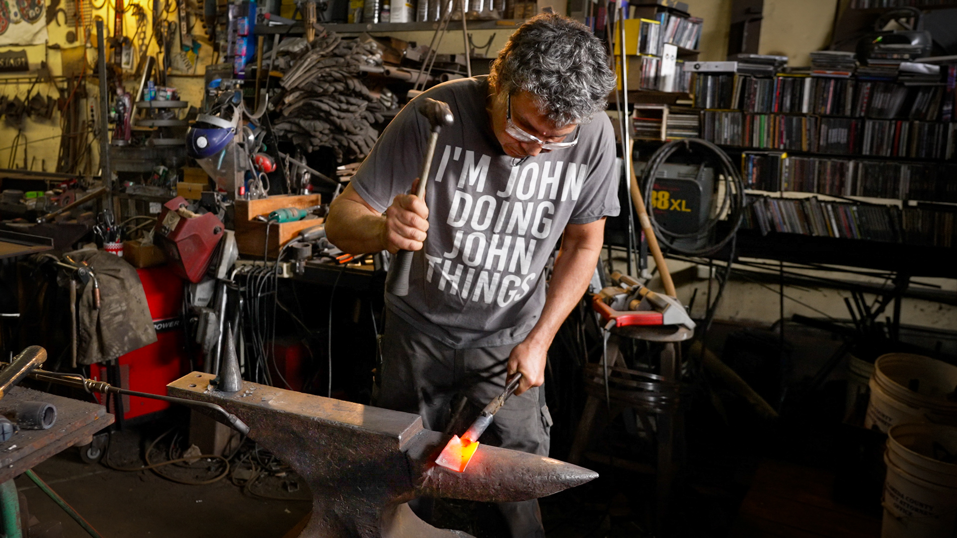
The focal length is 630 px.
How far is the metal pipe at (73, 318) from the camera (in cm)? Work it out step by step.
Edges: (72, 278), (74, 368)
True size parallel to the image plane ≈ 37.2 cm
Size in pixels = √((74 - 72)² + (368 - 278)²) = 90 px
Distance = focal length · true size / size in pixels = 630 · 37.2 / 90 = 260.4 cm
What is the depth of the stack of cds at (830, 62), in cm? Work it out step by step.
Edges: (811, 63), (856, 64)
True size parallel to the image plane ≈ 22.1 cm
Size in pixels = √((856 - 811)² + (64 - 63)²) = 45 px
Distance = focal length · true size / size in pixels = 630 · 22.1 / 45 = 309.4 cm
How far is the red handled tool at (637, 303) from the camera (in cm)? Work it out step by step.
Edges: (603, 287), (692, 329)
True size parallel to the image plane ≈ 36.1 cm
Size in pixels = √((692 - 603)² + (329 - 287)²) = 98 px
Distance = focal length · true size / size in pixels = 630 · 36.1 / 98 = 232.1 cm
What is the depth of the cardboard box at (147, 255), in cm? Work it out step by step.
Edges: (123, 256), (165, 255)
True size parallel to the image plane ≈ 19.5 cm
Size in pixels = √((165 - 123)² + (256 - 255)²) = 42 px
Distance = focal length · true size / size in pixels = 630 · 19.5 / 42 = 292.5 cm
